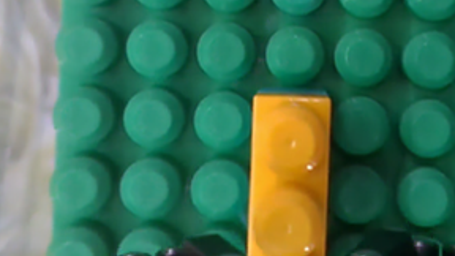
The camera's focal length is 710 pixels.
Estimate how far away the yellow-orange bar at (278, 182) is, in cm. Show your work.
Actual size ≈ 3.0 cm
Opposite edges: (251, 181), (327, 184)
Apparent size = √((327 - 251)² + (184 - 181)²) = 76 px
Depth = focal length × actual size / apparent size = 710 × 3.0 / 76 = 28.0 cm
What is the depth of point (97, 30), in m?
0.317
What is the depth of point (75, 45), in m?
0.318
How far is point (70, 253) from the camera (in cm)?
31.8
